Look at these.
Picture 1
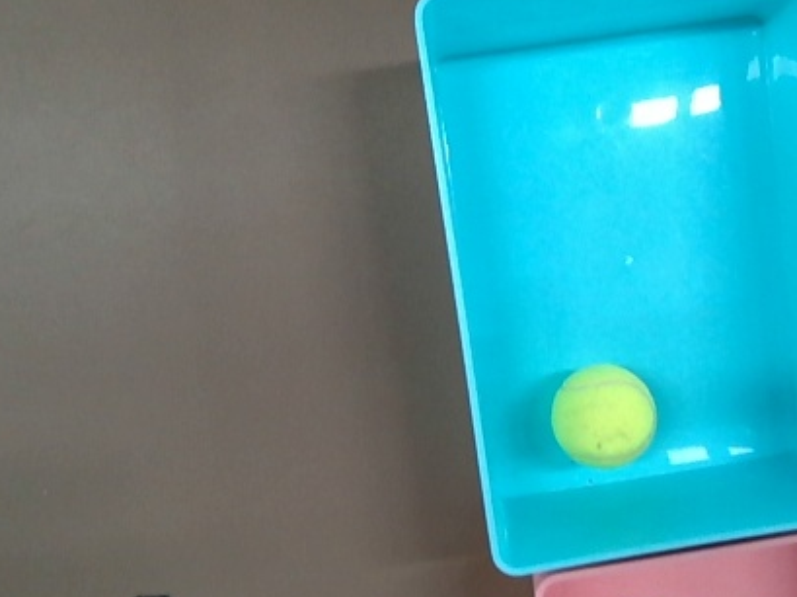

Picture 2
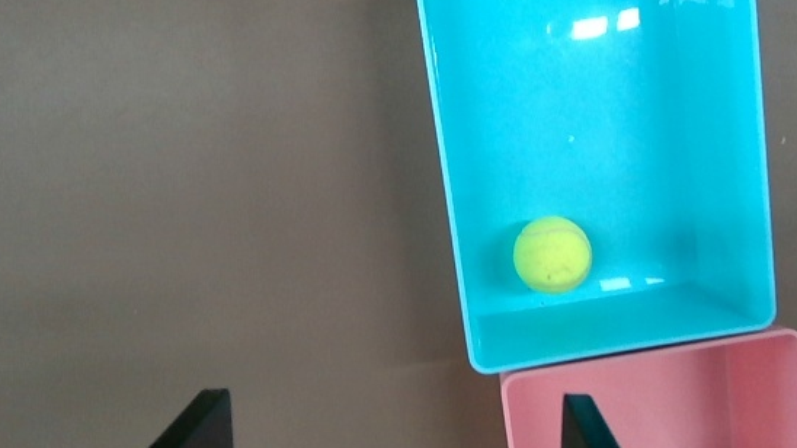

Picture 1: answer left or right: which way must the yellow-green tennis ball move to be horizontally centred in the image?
left
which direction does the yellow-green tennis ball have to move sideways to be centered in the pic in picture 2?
left
